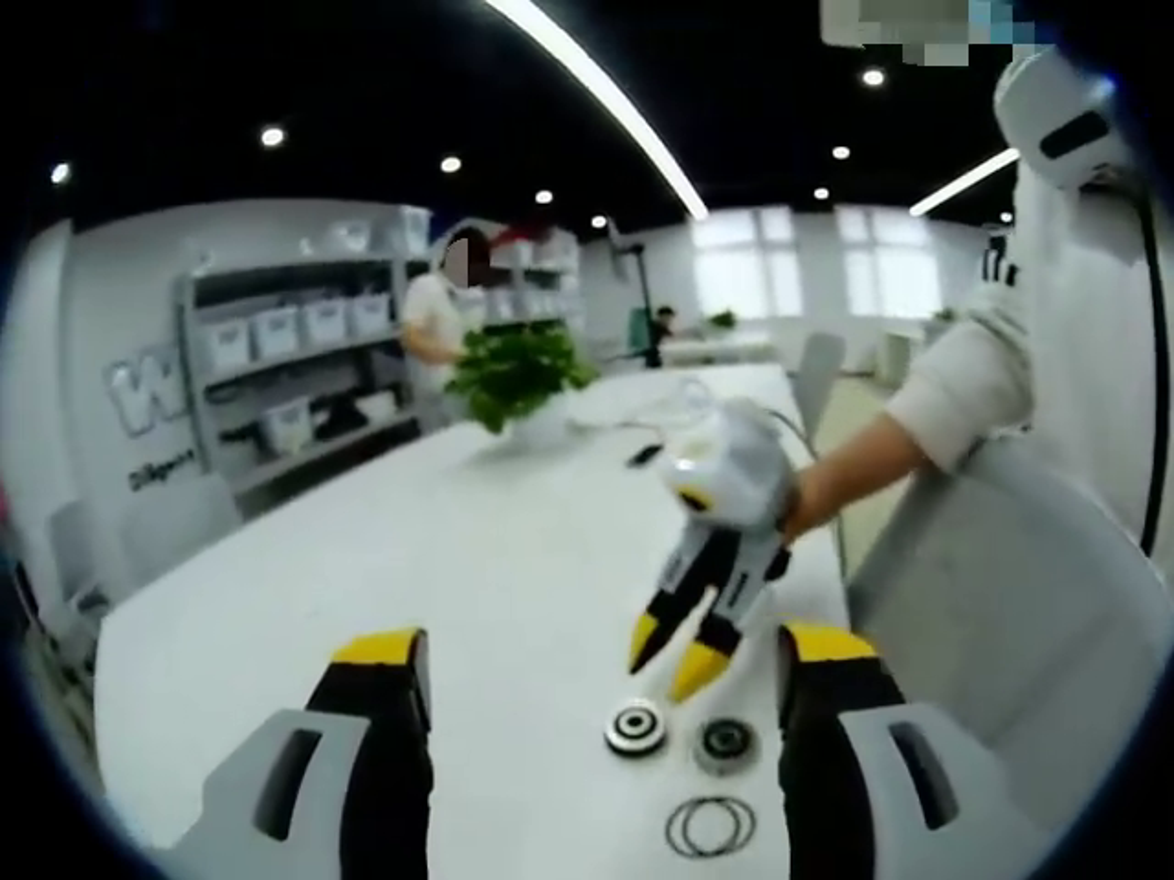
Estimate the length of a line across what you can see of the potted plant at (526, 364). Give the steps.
Real size ≈ 27.5 cm
Opposite edges: (490, 431), (548, 327)
Apparent size = √((548 - 490)² + (431 - 327)²) = 119 px
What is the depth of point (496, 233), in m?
3.700
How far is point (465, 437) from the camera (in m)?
1.186
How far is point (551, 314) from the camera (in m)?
4.083
